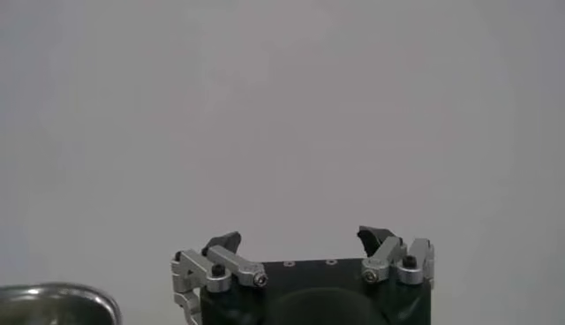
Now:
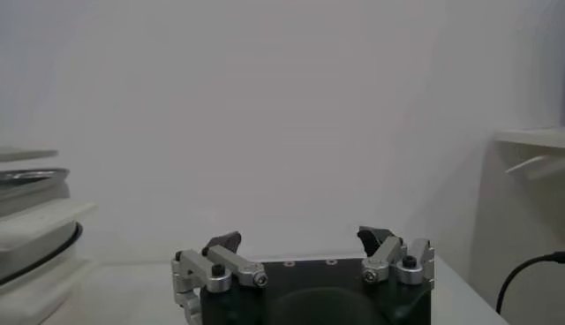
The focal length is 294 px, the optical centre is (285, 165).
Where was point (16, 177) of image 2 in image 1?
[72, 295]
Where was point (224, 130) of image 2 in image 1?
[309, 233]
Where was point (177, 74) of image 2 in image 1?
[260, 161]
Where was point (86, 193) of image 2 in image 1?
[151, 278]
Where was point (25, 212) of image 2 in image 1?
out of view
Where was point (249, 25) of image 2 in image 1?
[355, 108]
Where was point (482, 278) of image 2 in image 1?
out of view
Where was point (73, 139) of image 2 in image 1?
[145, 218]
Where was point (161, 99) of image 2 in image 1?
[240, 188]
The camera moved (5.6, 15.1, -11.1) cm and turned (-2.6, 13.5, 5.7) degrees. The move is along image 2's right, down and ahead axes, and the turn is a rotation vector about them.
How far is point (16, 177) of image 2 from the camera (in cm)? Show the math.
Same point in image 1: (72, 295)
Lens distortion: small
Corrected for the turn = (72, 295) rotated by (2.6, -13.5, -5.7) degrees = (-32, 336)
Shift in y = 336 - 177 = 159 px
Pixels from centre = 336 - 165 = 171 px
Depth = (focal length * move down - pixels from centre * move ahead) / shift = (294 * 15.1 - 171 * (-11.1)) / 159 = (4439.4 - (-1898.1)) / 159 = 6337.5 / 159 = 39.9 cm
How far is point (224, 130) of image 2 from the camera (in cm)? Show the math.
Same point in image 1: (309, 233)
Lens distortion: small
Corrected for the turn = (309, 233) rotated by (2.6, -13.5, -5.7) degrees = (246, 220)
Shift in y = 220 - 130 = 90 px
Pixels from centre = 220 - 165 = 55 px
Depth = (focal length * move down - pixels from centre * move ahead) / shift = (294 * 15.1 - 55 * (-11.1)) / 90 = (4439.4 - (-610.5)) / 90 = 5049.9 / 90 = 56.1 cm
